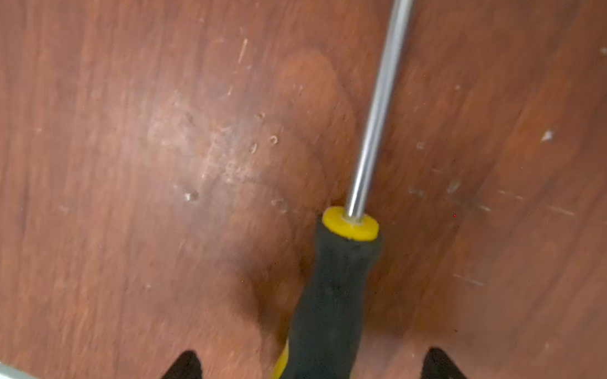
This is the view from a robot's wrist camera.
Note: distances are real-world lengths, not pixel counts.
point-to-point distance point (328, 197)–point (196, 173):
37 millimetres
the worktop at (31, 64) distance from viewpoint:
99 millimetres
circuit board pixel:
No circuit board in view
